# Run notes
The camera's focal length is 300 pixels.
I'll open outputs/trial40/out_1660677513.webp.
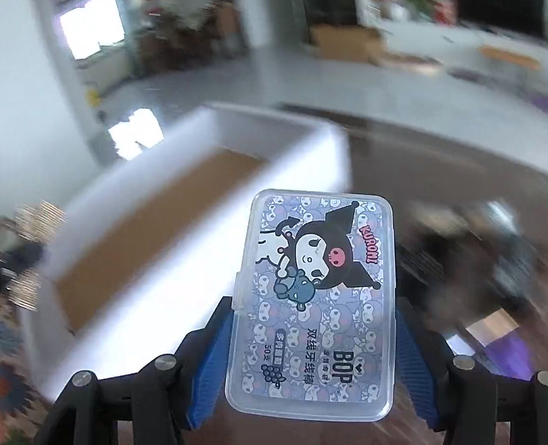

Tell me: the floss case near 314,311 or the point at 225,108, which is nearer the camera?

The floss case near 314,311 is closest.

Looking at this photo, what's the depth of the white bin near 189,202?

Its depth is about 52.0 centimeters.

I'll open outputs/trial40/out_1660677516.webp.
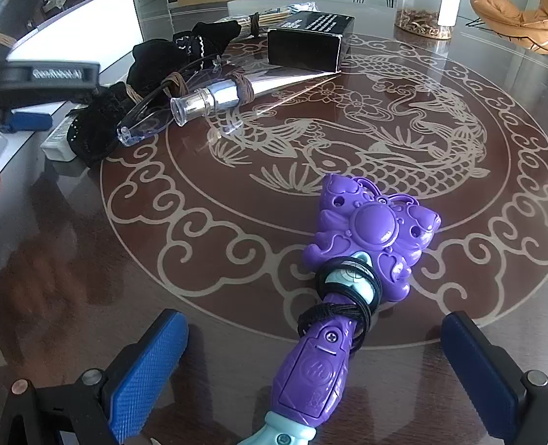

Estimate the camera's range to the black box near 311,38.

It's about 19.5 centimeters away.

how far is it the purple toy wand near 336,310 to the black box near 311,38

I'd say 19.5 centimeters.

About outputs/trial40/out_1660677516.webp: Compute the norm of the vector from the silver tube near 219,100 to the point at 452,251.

Roughly 16.6 centimeters.

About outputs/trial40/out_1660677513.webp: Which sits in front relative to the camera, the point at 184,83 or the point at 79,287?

The point at 79,287.

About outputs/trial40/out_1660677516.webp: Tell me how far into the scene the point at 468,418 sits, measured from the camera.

I'd say 8.0 centimeters.

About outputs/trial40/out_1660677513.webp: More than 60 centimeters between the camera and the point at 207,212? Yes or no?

no

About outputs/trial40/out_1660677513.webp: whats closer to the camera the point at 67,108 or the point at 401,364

Going with the point at 401,364.

